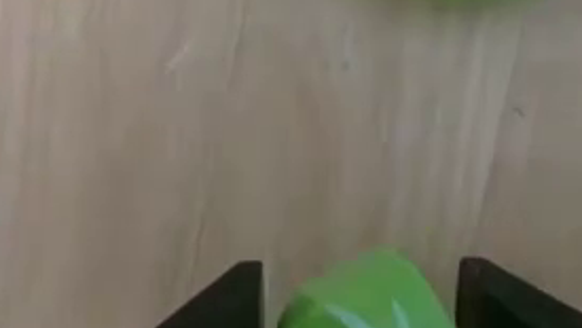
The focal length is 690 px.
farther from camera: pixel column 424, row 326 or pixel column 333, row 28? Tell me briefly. Pixel column 333, row 28 is the farther one.
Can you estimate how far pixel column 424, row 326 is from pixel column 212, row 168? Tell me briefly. They're about 5 centimetres apart.
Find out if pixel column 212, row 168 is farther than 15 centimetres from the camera no
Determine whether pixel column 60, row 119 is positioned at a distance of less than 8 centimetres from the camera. no
